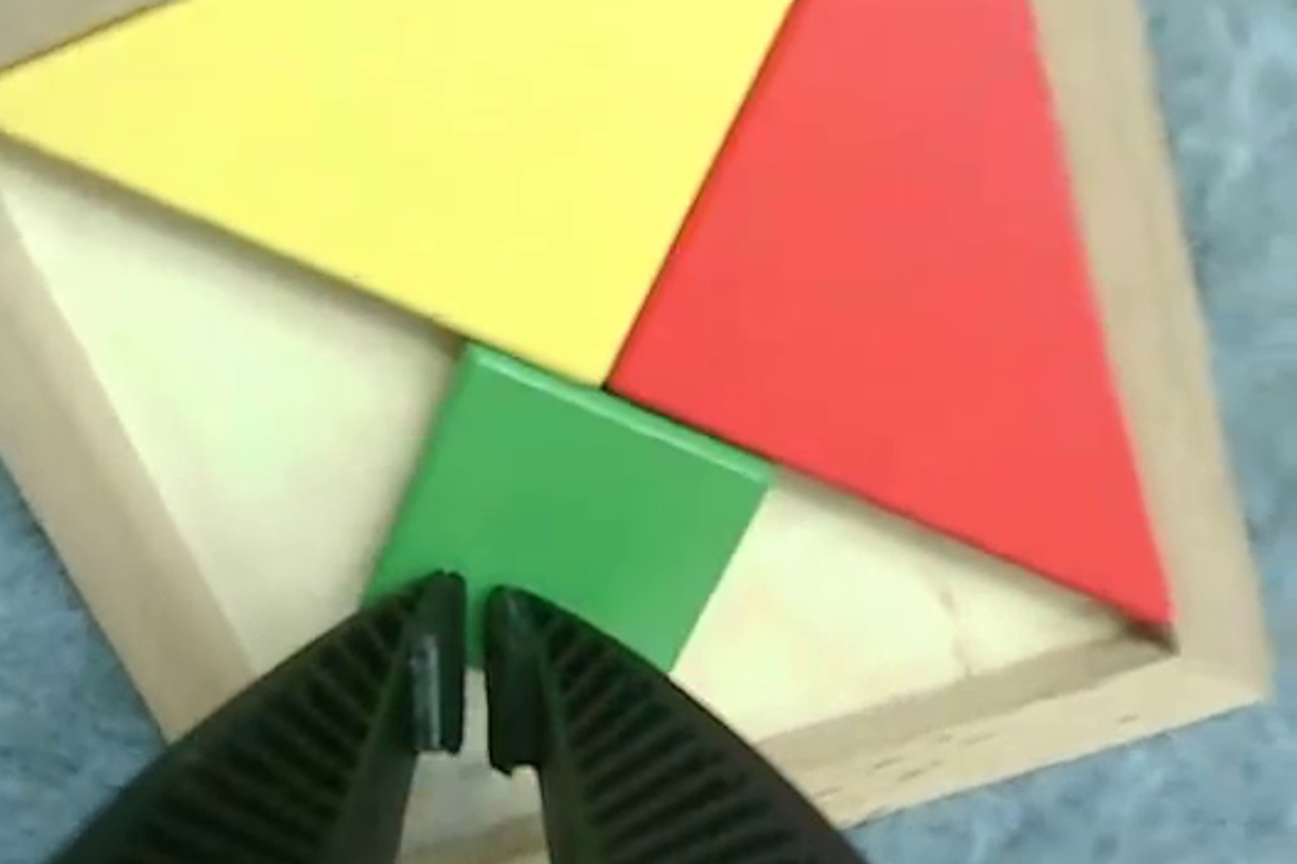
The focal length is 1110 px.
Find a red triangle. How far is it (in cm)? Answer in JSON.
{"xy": [906, 276], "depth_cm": 11.0}
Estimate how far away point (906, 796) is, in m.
0.130
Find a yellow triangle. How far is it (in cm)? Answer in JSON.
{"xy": [466, 80], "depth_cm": 10.4}
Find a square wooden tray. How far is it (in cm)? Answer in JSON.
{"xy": [3, 355], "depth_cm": 11.3}
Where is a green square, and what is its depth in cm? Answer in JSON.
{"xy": [574, 508], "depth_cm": 11.8}
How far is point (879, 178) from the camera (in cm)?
10.7
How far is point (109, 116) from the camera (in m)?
0.105
